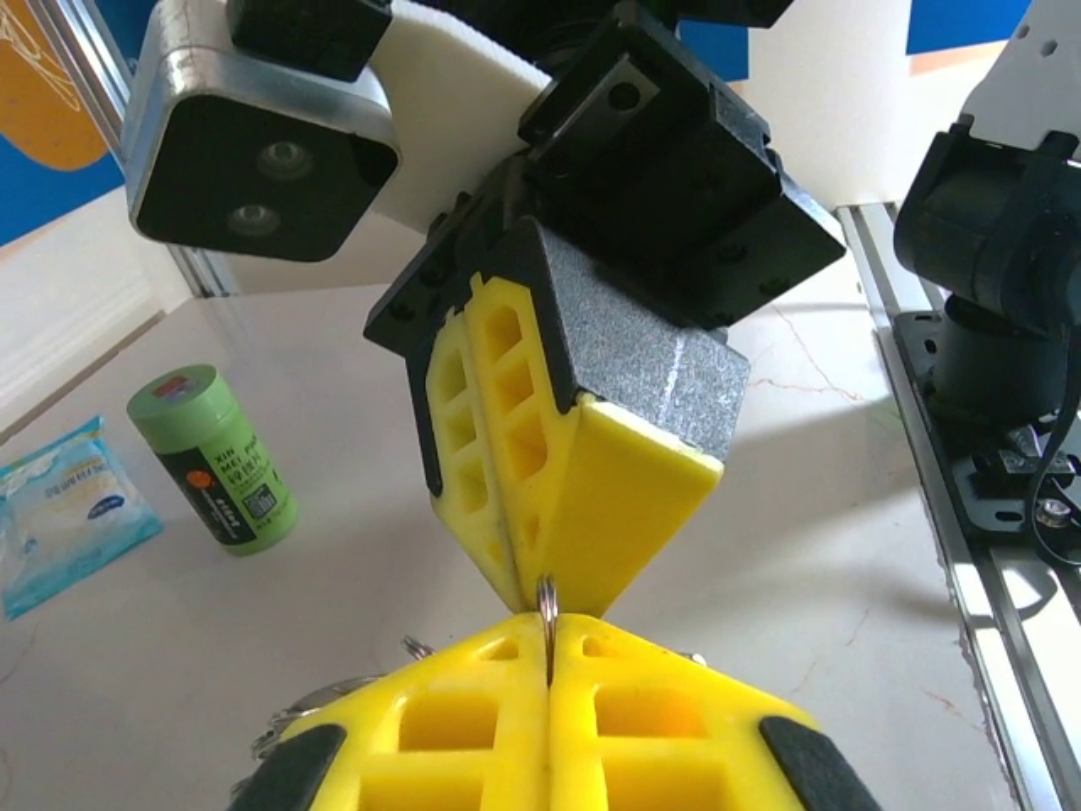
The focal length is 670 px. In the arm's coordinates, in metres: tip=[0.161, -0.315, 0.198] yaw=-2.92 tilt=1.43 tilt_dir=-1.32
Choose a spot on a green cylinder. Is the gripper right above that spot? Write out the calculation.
Green cylinder: at (186, 413)
Spot straight below the gripper: below the picture
Offset right in the picture ~ -0.206 m
Offset up in the picture ~ 0.221 m
Picture right, in the arm's axes = (cos(yaw), sin(yaw)) = (cos(-2.92), sin(-2.92)) = (-0.976, -0.220)
Picture up, in the arm's axes = (-sin(yaw), cos(yaw)) = (0.220, -0.976)
Move = offset right * picture right + offset up * picture up = -0.206 * (-0.976, -0.220) + 0.221 * (0.220, -0.976) = (0.250, -0.170) m
New position = tip + move = (0.161, -0.315) + (0.250, -0.170) = (0.411, -0.485) m
Length of the move = sqrt(0.250**2 + (-0.170)**2) = 0.302 m
Lined up (within 0.02 m)? 0.302 >= 0.02, so no
